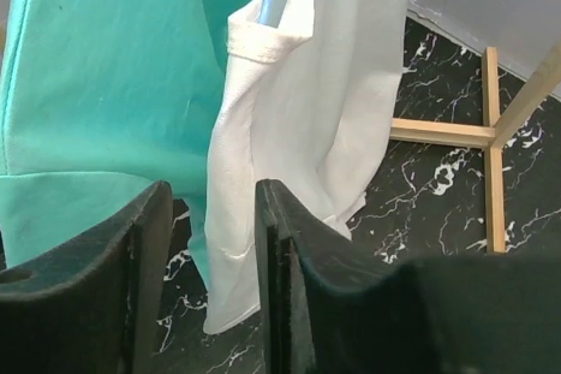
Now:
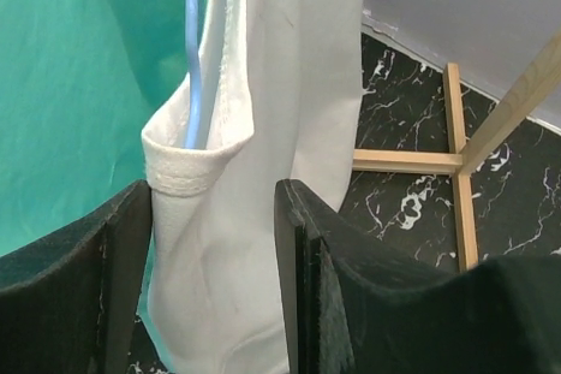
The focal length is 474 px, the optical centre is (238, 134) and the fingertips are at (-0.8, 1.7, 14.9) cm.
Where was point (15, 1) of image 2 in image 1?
out of view
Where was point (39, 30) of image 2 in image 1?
out of view
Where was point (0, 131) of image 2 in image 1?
[119, 47]
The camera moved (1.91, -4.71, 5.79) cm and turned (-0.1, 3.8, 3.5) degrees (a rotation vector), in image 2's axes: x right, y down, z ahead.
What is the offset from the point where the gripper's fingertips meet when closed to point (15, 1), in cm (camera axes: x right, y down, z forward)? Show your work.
Same point in image 1: out of view, so can't triangulate
Depth by eye ≈ 22.6 cm
Right of the camera ≈ -10.8 cm
Down from the camera ≈ -6.4 cm
From the fingertips = (right, down, depth) - fingertips = (-10.8, -6.4, 22.6) - (-0.8, 1.7, 14.9) = (-10.0, -8.1, 7.7) cm
Would the fingertips close on that exact spot? no
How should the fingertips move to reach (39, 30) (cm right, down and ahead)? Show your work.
Same point in image 1: out of view, so can't triangulate
Depth by eye ≈ 24.6 cm
Right of the camera = (x - centre x) × depth / focal length = (39 - 238) × 24.6 / 474 = -10.3 cm
Down from the camera = (y - centre y) × depth / focal length = (30 - 134) × 24.6 / 474 = -5.4 cm
From the fingertips = (right, down, depth) - fingertips = (-10.3, -5.4, 24.6) - (-0.8, 1.7, 14.9) = (-9.5, -7.1, 9.7) cm
Would the fingertips close on that exact spot? no
